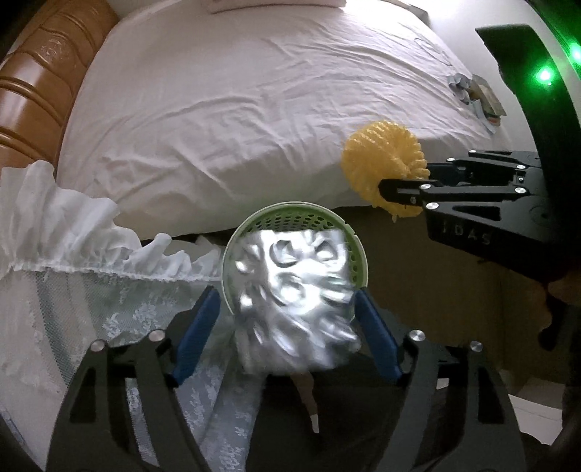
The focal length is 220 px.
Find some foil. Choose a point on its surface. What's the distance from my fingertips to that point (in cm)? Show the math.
Where the fingertips would meet: pixel (285, 294), depth ≈ 13.1 cm
Foil: pixel (291, 289), depth ≈ 9.5 cm
Forward = object depth - fingertip depth = 9.5 - 13.1 = -3.6 cm
Right of the fingertips ≈ 0.3 cm
Down from the fingertips ≈ -1.2 cm
Straight-line distance = √(forward² + right² + down²) = √((-3.6)² + 0.3² + (-1.2)²) = 3.8 cm
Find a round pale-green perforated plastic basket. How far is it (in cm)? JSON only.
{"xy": [289, 215], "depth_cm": 43.6}
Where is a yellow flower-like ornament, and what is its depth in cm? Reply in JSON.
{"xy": [384, 150], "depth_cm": 13.8}
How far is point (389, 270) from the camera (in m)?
0.840
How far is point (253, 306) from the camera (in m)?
0.096
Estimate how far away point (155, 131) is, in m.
0.428
